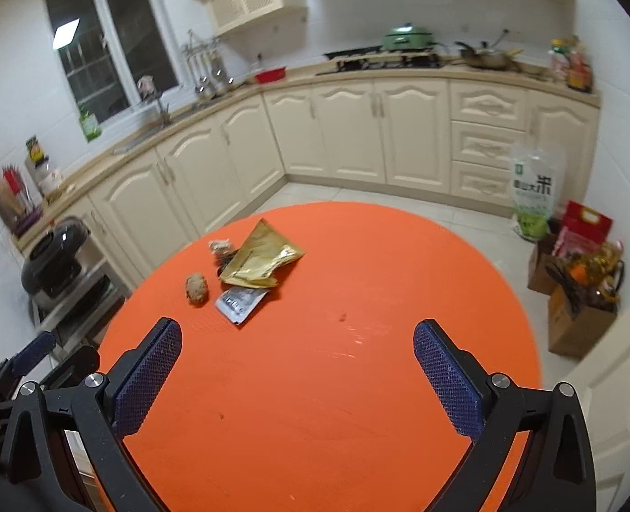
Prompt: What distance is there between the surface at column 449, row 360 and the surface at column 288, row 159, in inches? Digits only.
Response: 74.6

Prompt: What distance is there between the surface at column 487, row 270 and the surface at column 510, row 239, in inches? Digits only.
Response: 46.8

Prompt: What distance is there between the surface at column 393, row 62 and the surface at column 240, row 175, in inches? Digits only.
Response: 44.2

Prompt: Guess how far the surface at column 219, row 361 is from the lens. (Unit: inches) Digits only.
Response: 10.4

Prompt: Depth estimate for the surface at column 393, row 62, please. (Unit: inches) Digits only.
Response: 45.4

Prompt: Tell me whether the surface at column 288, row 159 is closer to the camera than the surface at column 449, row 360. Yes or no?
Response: No

